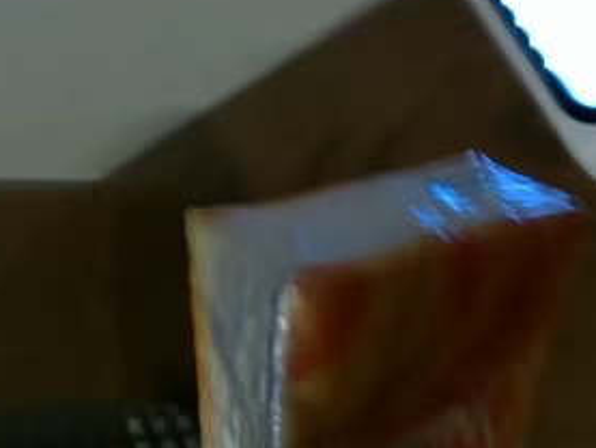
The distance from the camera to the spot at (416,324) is 0.089m.
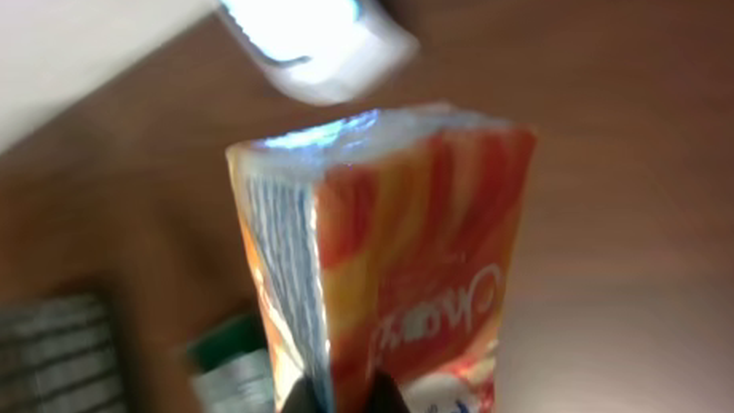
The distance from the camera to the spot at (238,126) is 0.533m.
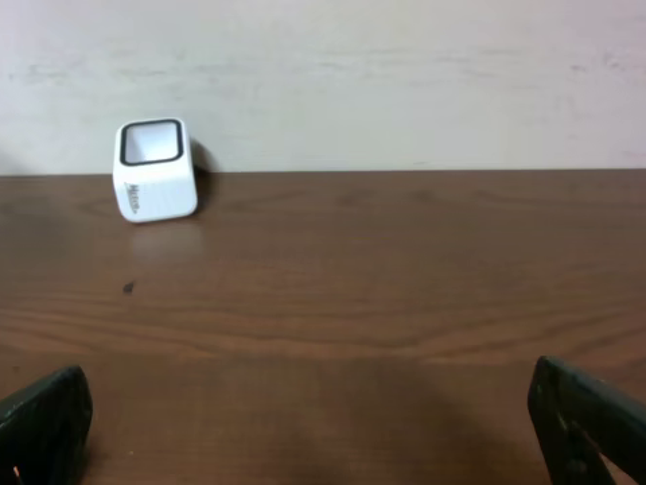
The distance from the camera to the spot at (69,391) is 0.085m.
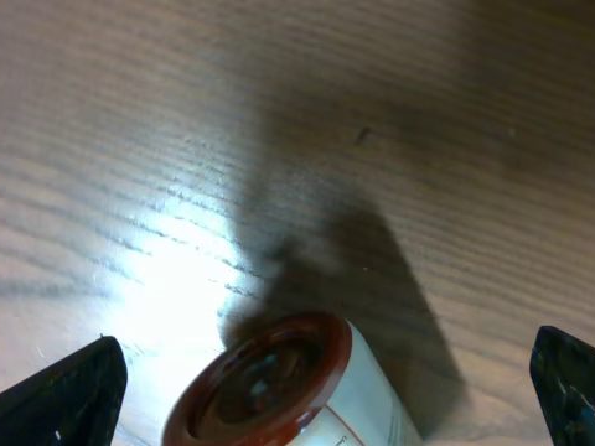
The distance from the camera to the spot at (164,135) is 0.140m.
